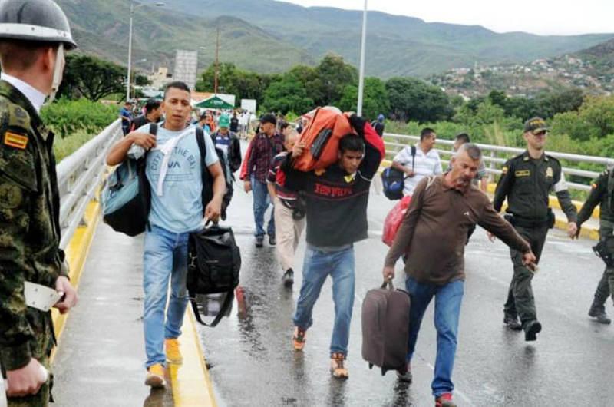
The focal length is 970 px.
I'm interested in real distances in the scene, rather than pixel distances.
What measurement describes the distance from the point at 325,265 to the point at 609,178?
3.56m

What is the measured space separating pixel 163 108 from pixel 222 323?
2476mm

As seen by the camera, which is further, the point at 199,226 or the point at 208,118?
the point at 208,118

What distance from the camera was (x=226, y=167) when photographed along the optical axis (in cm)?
671

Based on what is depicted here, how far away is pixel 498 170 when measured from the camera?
22.9 metres

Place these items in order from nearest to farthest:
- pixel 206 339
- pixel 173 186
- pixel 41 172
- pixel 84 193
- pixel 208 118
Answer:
pixel 41 172
pixel 173 186
pixel 206 339
pixel 84 193
pixel 208 118

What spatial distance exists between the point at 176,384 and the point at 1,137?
3641 mm

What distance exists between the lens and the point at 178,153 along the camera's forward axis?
20.7 ft

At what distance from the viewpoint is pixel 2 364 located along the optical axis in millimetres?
2740

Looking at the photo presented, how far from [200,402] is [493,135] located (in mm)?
24152

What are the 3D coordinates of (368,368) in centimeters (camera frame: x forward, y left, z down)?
(715, -45, 121)

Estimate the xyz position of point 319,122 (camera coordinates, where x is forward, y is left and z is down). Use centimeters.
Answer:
(679, -9, -56)

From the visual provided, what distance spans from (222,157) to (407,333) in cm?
175

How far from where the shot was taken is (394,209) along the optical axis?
984 centimetres

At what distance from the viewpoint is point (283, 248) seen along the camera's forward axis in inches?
408

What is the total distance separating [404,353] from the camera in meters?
6.30

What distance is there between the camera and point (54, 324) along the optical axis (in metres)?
6.94

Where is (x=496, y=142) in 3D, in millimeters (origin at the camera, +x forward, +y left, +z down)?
(28125, -5464, -1762)

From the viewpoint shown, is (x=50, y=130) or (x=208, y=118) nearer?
(x=50, y=130)

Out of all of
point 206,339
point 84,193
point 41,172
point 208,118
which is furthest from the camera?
point 208,118

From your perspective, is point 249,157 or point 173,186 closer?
point 173,186

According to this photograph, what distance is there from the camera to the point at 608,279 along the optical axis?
920 cm

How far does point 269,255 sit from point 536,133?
4.58 metres
